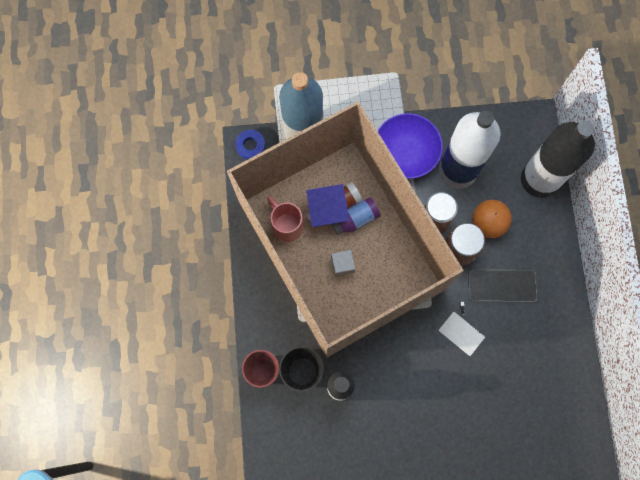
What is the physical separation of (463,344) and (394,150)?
461 millimetres

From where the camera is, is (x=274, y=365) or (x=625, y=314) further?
(x=274, y=365)

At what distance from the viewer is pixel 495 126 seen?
4.849 feet

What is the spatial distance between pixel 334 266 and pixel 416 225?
0.196 m

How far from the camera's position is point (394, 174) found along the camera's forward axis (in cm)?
154.7

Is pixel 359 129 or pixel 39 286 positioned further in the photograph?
pixel 39 286

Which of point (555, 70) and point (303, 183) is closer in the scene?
point (303, 183)

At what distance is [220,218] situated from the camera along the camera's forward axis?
8.377 feet

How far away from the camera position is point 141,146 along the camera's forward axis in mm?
2613

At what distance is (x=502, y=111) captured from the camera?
5.790 feet

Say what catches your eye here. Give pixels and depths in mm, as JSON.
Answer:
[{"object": "card", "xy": [461, 333], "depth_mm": 1648}, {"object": "bottle", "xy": [358, 216], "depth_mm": 1656}]

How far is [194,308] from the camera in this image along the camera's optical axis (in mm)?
2485

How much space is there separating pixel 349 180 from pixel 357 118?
0.584 feet

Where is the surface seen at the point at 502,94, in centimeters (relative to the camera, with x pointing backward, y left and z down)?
(-264.8, -63.3, -50.5)

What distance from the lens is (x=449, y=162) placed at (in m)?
1.616

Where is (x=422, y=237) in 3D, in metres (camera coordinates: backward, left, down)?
(-1.600, -0.215, -0.005)

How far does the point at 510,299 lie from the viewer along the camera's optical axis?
5.436ft

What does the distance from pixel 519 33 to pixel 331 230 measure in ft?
4.598
